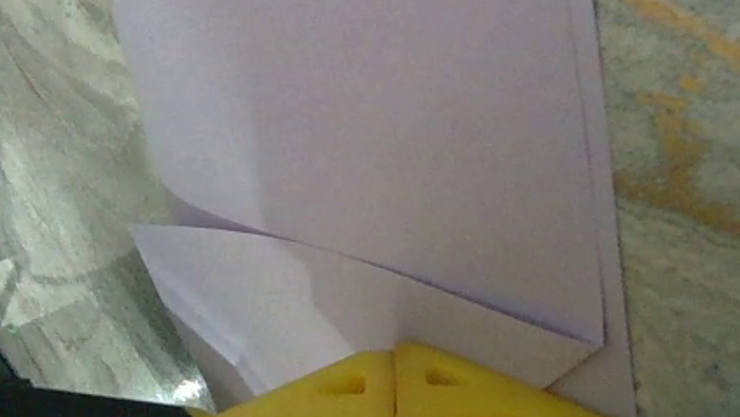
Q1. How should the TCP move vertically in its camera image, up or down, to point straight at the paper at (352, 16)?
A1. Up.

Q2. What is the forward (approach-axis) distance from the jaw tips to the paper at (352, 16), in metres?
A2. 0.010 m.

